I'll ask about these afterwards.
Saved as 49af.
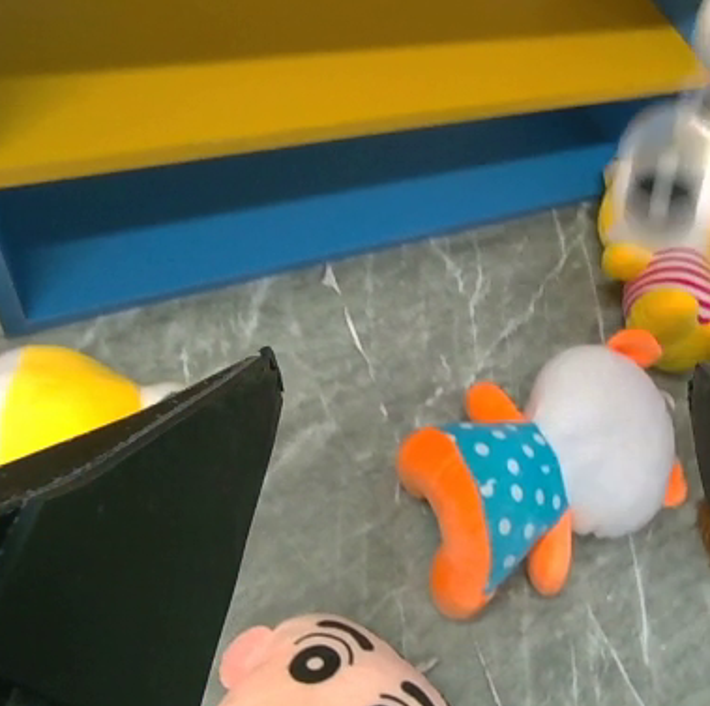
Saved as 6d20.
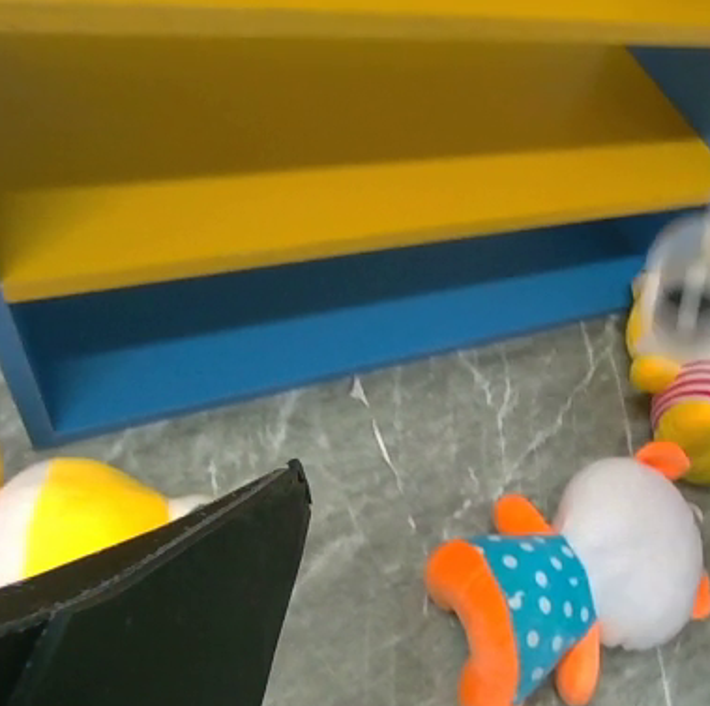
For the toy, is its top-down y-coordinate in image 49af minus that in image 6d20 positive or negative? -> negative
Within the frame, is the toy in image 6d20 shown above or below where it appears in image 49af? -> below
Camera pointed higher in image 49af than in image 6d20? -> no
